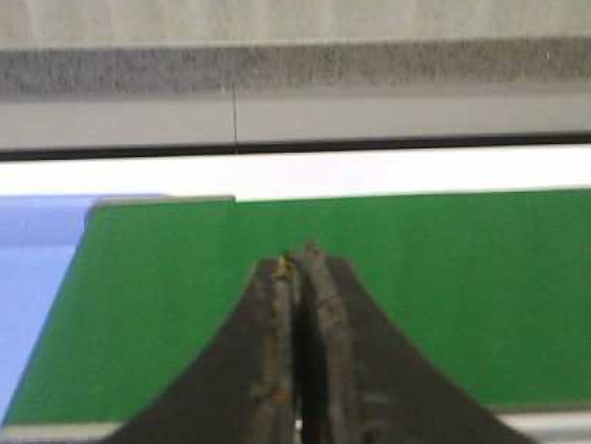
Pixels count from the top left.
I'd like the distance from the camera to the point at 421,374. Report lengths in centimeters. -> approx. 8.2 centimeters
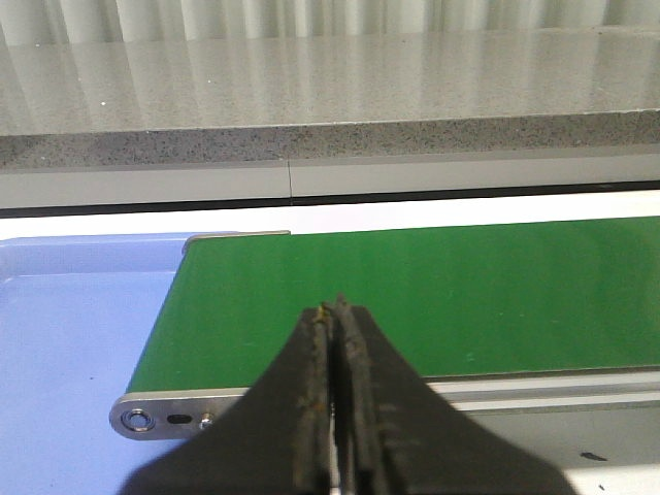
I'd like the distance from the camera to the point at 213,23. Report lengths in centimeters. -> approx. 103.0 centimeters
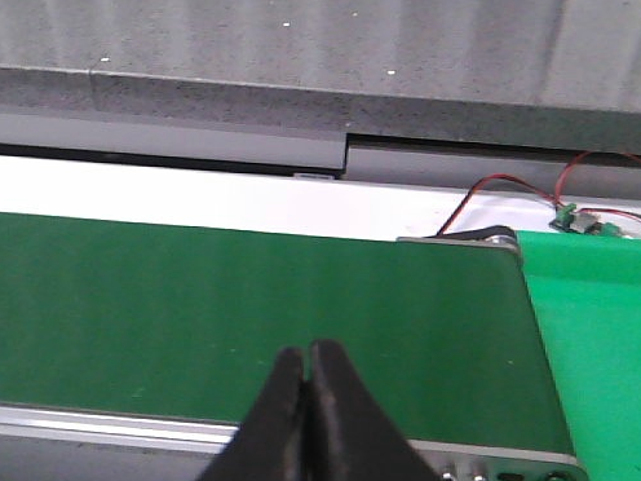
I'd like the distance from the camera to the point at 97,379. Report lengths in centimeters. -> approx. 31.5 centimeters
